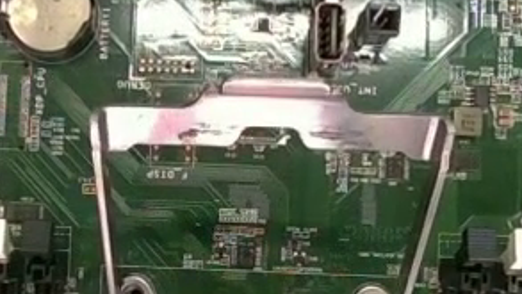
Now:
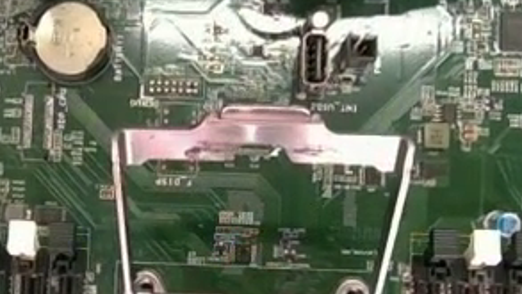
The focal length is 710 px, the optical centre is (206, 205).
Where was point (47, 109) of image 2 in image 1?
[23, 92]
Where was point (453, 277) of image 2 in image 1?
[489, 283]
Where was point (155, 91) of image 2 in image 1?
[147, 71]
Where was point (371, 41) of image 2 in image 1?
[393, 13]
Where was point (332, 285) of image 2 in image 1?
[348, 293]
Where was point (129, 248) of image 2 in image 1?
[112, 248]
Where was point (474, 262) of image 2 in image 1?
[515, 266]
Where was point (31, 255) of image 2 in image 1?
[1, 258]
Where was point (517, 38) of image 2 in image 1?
out of view
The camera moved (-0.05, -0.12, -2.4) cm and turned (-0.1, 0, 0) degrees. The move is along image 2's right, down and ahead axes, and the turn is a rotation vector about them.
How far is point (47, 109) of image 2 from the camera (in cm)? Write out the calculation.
In image 1: (23, 92)
Lens distortion: small
Without the rotation = (23, 92) rotated by (0.1, 0, 0) degrees = (23, 91)
Disparity in x = 23 − 47 = -24 px
Pixels from centre = 23 − 206 = -183 px
Depth = (focal length × move right − pixels from centre × move ahead) ÷ disparity = (710 × (-0.05) − (-183) × (-2.4)) ÷ (-24) = (-35.5 − 439.2) ÷ (-24) = -474.7 ÷ (-24) = 19.8 cm
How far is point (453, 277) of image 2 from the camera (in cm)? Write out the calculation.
In image 1: (489, 283)
Lens distortion: small
Without the rotation = (489, 283) rotated by (0.1, 0, 0) degrees = (489, 282)
Disparity in x = 489 − 453 = 36 px
Pixels from centre = 489 − 206 = 283 px
Depth = (focal length × move right − pixels from centre × move ahead) ÷ disparity = (710 × (-0.05) − 283 × (-2.4)) ÷ 36 = (-35.5 − (-679.2)) ÷ 36 = 643.7 ÷ 36 = 17.9 cm
